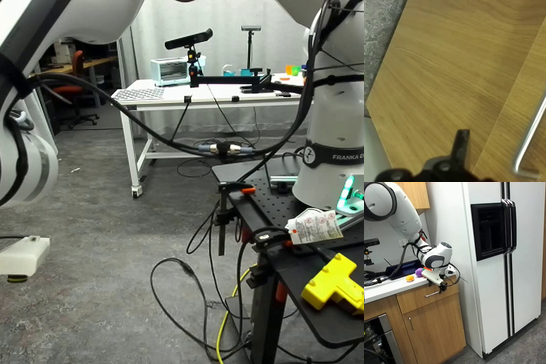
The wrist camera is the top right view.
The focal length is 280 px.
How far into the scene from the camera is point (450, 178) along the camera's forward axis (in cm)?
10.8

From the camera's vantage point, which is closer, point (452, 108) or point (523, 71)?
point (523, 71)

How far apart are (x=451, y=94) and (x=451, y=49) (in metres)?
0.09

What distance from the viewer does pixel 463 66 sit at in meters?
0.41

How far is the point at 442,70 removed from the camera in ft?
1.52

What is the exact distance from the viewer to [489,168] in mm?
266

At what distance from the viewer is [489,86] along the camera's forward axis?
336 mm

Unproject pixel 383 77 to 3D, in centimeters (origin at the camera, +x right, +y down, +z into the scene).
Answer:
(-18.1, -3.3, 74.2)

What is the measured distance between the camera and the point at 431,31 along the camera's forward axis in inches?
22.04

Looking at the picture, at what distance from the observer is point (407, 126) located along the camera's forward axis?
50.7cm

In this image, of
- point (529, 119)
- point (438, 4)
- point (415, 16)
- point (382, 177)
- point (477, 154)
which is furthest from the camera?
point (415, 16)

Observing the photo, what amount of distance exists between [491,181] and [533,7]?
0.861ft

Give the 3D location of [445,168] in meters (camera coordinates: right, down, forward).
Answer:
(-0.004, 0.032, 0.114)

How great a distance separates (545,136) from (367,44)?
776mm

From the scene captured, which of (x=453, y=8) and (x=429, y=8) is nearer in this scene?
(x=453, y=8)

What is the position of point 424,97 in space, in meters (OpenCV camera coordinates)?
(-0.052, 0.012, 0.487)

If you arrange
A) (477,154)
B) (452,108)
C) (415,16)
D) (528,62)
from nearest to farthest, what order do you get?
1. (528,62)
2. (477,154)
3. (452,108)
4. (415,16)

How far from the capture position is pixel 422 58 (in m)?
0.55

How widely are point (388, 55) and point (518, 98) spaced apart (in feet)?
1.88

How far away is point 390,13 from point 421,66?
1.371 ft

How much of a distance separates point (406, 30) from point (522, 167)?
0.56 m

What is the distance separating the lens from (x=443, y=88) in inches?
17.20

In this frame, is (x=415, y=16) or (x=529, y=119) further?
(x=415, y=16)
